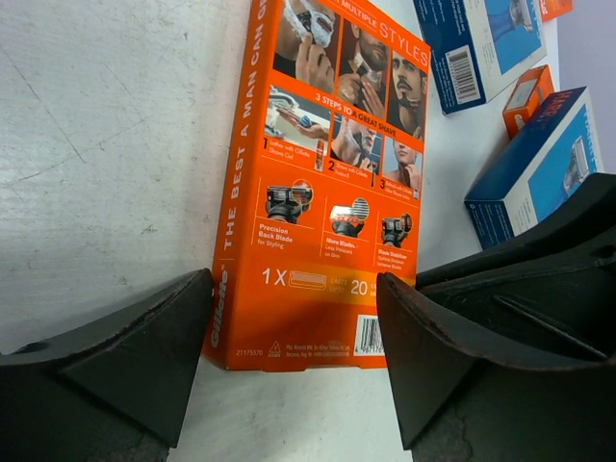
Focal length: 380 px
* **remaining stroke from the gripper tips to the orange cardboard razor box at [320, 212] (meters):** 0.027
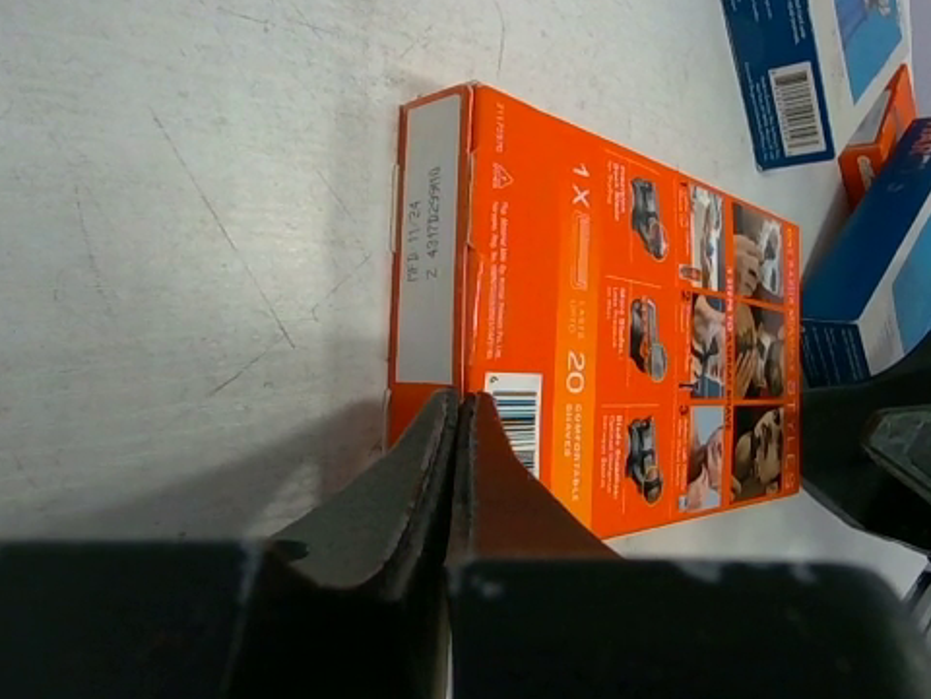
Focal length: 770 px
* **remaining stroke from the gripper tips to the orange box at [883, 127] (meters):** 0.290
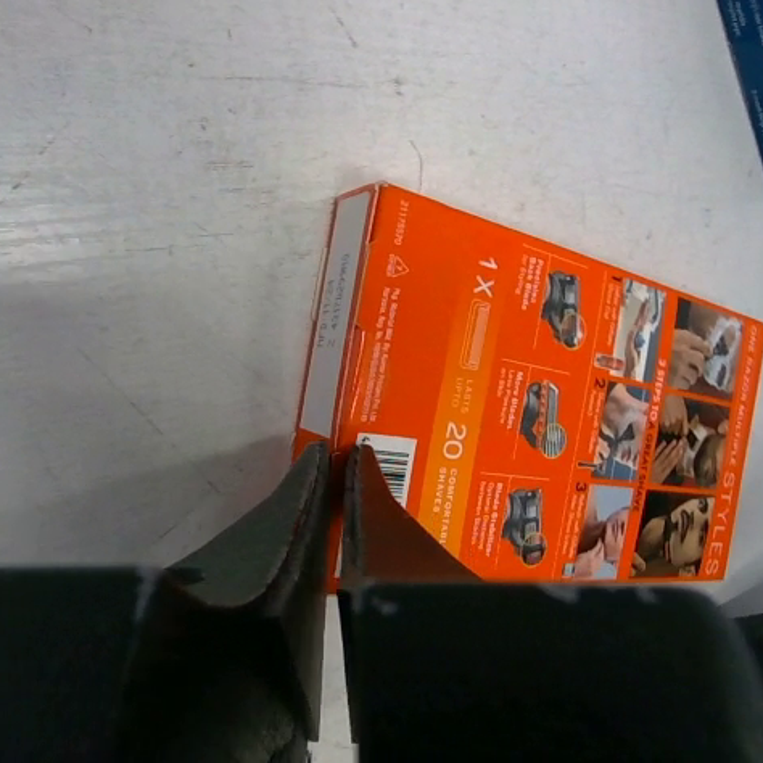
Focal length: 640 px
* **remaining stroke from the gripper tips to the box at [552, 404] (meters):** 0.030
